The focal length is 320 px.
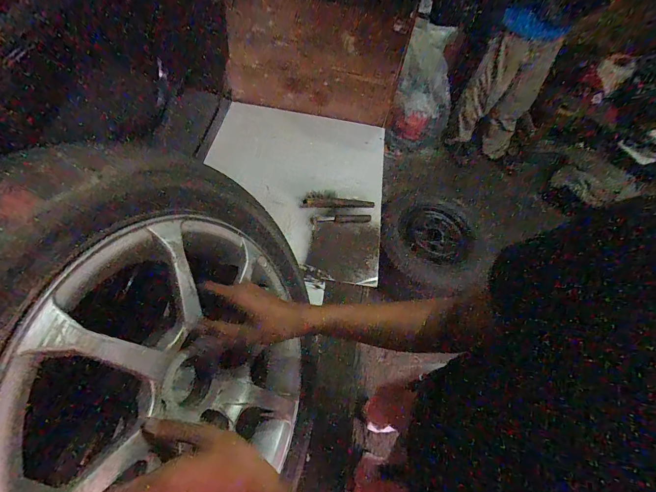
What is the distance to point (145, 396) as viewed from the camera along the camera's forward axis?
32.6 centimetres

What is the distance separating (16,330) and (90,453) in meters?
0.123

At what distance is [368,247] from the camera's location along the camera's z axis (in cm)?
89.1

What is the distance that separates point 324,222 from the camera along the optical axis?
2.954 feet

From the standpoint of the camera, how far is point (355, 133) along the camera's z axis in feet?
3.502

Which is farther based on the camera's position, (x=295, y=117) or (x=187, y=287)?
(x=295, y=117)

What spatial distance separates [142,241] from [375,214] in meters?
0.671

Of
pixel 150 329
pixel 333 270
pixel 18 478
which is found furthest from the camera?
pixel 333 270

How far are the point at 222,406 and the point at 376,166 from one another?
3.111ft

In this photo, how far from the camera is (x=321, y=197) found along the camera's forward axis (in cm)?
91.1

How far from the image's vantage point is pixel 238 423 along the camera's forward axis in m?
0.425

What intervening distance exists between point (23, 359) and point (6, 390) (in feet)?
0.070

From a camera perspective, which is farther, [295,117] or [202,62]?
[295,117]

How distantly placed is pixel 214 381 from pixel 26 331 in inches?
9.21

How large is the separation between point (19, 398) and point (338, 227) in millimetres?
730

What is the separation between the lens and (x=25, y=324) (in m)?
0.248

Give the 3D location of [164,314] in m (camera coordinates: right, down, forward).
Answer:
(-0.181, 0.076, 0.359)

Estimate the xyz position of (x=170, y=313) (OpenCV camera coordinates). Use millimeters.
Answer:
(-176, 76, 363)

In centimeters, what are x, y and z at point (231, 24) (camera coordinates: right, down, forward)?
(-8.8, -20.1, 29.5)

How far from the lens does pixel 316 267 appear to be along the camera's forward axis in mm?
837

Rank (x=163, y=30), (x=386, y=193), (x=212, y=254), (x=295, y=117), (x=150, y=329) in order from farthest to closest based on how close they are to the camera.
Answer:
1. (x=295, y=117)
2. (x=386, y=193)
3. (x=212, y=254)
4. (x=150, y=329)
5. (x=163, y=30)

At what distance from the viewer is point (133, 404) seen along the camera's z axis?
1.038 ft

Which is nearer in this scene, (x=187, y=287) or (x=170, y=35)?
(x=170, y=35)
